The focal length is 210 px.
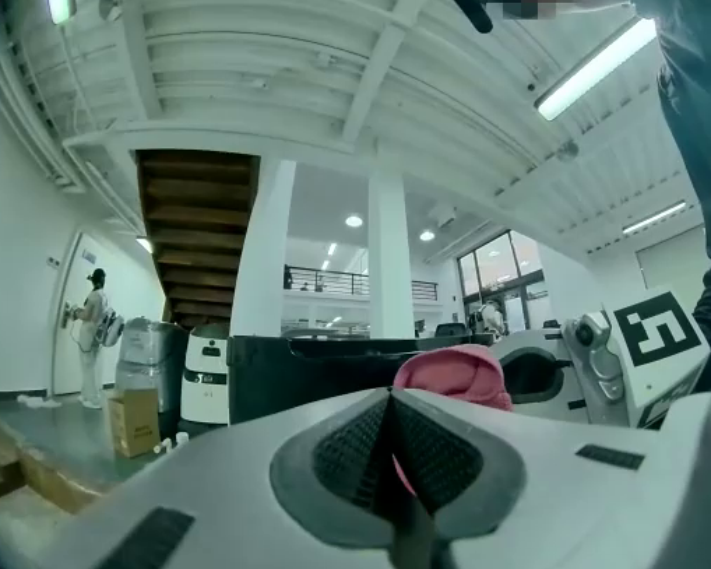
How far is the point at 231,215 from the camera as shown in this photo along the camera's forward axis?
2.094m

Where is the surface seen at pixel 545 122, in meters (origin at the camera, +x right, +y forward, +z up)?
(1.618, 1.134, 1.472)

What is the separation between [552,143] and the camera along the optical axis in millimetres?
1298

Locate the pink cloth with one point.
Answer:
(450, 375)

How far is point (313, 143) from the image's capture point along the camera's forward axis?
1.493 meters

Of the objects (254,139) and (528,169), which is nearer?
(254,139)

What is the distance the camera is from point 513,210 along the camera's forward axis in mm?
2227

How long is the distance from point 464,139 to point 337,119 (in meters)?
1.158

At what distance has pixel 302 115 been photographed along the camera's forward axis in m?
1.479

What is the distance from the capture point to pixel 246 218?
2141 mm

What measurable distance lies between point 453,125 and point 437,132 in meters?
0.150

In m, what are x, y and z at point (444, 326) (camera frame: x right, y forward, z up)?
(0.912, 2.020, -0.436)

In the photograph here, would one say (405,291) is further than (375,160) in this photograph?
No

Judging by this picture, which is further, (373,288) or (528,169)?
(528,169)

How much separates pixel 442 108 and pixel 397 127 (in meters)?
0.413

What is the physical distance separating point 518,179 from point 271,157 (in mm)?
2619

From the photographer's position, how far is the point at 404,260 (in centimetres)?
141.5

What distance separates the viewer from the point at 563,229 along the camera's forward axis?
8.558 feet
